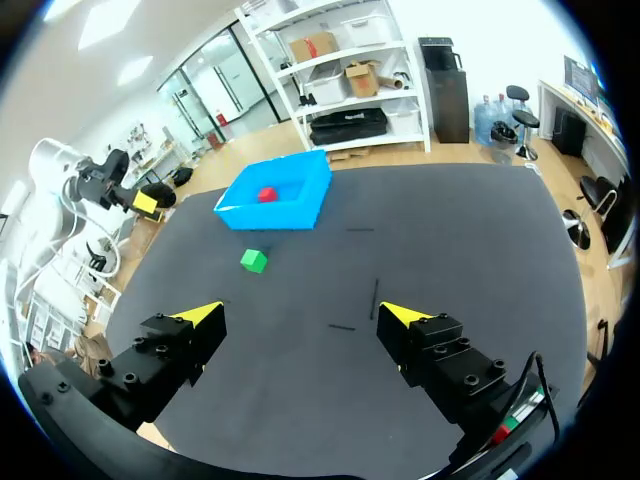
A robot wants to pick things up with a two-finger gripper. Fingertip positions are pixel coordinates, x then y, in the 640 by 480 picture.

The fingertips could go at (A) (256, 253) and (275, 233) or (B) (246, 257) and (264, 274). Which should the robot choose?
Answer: B

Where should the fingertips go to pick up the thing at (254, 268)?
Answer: [[245, 273], [265, 251]]

